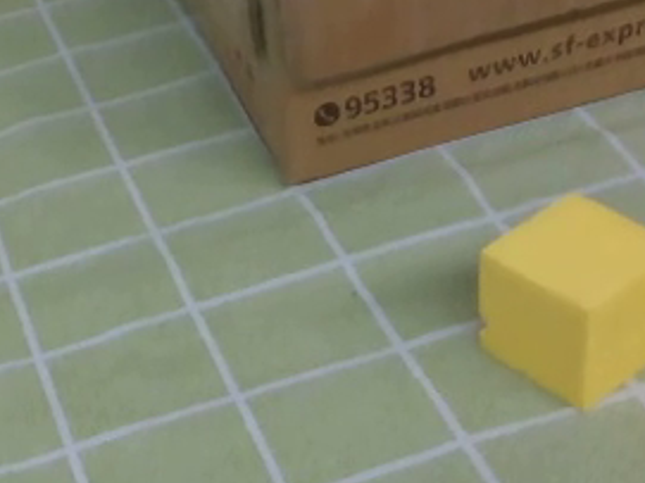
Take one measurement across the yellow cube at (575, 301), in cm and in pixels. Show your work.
Physical size ~ 4.9 cm
Edge pixels: (535, 378), (620, 216)
Size in the image = sqrt((620 - 535)**2 + (378 - 216)**2) = 183 px
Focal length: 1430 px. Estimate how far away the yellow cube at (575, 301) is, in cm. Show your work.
Depth = focal length * physical size / size in the image = 1430 * 4.9 / 183 = 38.3 cm
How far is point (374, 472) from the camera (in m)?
0.379
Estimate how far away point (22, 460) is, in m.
0.401
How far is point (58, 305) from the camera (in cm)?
44.9
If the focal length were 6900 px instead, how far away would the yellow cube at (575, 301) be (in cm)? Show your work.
Depth = focal length * physical size / size in the image = 6900 * 4.9 / 183 = 184.8 cm
